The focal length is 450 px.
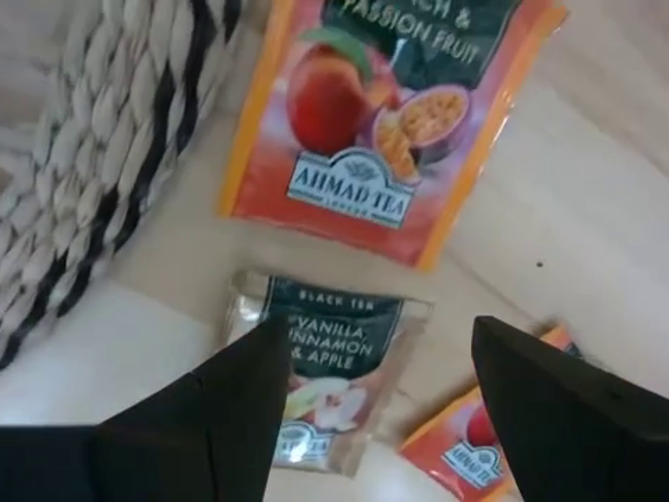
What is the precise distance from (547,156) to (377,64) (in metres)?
0.058

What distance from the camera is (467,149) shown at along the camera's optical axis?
12.2cm

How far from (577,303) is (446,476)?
0.086m

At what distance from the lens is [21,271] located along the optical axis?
0.114 m

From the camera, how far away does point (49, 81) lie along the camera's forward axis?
0.320 feet

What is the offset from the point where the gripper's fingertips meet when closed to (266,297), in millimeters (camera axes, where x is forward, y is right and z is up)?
(22, -31, 6)

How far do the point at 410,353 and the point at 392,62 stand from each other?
9.2 cm

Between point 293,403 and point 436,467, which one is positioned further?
point 436,467

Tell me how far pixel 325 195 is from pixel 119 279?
6.1 cm

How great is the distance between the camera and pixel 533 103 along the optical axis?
4.78 inches

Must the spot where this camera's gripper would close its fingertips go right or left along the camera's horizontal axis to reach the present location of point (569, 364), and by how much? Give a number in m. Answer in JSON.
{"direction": "right", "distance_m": 0.029}

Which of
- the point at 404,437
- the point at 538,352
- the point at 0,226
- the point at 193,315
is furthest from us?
the point at 404,437

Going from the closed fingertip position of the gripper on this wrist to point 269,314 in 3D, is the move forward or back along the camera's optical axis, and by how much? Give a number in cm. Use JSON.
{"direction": "forward", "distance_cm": 2.3}

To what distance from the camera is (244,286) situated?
13.0 centimetres

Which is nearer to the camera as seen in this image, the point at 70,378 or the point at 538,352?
the point at 538,352

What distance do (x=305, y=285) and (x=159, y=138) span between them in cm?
5.6

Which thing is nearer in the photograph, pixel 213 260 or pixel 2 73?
pixel 2 73

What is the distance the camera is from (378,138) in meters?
0.115

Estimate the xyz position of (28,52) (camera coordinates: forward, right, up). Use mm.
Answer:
(95, -64, 41)

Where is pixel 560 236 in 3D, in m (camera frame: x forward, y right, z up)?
(0.142, 0.072, 0.005)

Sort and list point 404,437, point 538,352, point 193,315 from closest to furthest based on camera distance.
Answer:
point 538,352
point 193,315
point 404,437

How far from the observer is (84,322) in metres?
0.128

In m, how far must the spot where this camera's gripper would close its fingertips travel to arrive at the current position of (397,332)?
0.039

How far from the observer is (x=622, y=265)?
151 millimetres

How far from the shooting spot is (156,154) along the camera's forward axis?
0.354ft

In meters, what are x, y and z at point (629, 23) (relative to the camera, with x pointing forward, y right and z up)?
(0.116, 0.076, 0.059)

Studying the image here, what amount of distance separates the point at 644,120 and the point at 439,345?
0.091 meters
